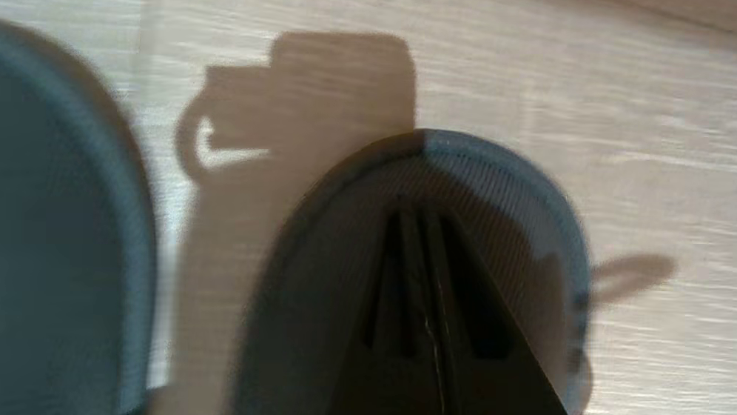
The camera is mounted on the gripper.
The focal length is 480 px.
What depth does the camera see the spot at (40, 75) at? [inches] Reply in plain English.
Roughly 5.1 inches from the viewpoint.
Range to the spot at (217, 174)? [inches] Reply in plain English.
5.5 inches or so.
What depth would a depth sensor at the camera report for the spot at (477, 65)? [inches] Reply in plain English.
About 5.8 inches from the camera.
